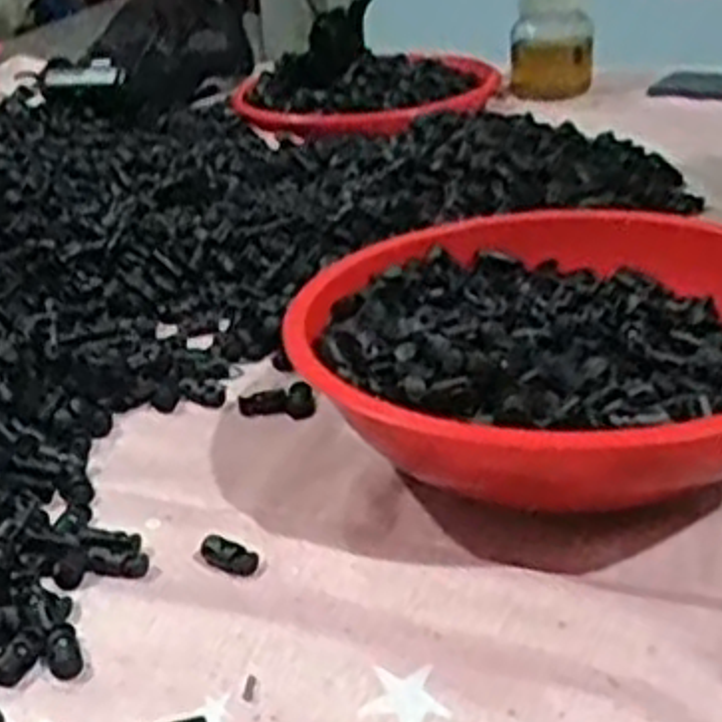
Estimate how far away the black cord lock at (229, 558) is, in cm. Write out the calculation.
Endpoints: (200, 544), (258, 569)
True size ≈ 2.9 cm
Size in the image = √((258 - 200)² + (569 - 544)²) = 63 px
Focal length ≈ 1170 px
Distance = focal length · true size / size in the image = 1170 · 2.9 / 63 = 53.9 cm
